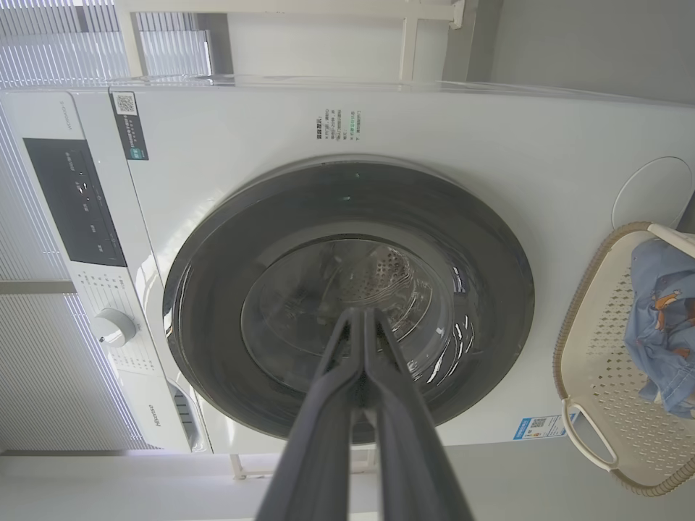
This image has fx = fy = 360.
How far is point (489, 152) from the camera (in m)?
0.374
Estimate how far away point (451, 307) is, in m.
0.465
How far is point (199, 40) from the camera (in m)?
0.937
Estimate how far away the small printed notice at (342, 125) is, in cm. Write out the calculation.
Physical size ≈ 4.5 cm
Endpoints: (316, 125), (360, 125)
Apparent size = 360 - 316 = 44 px
Distance = focal length × physical size / apparent size = 360 × 4.5 / 44 = 36.8 cm
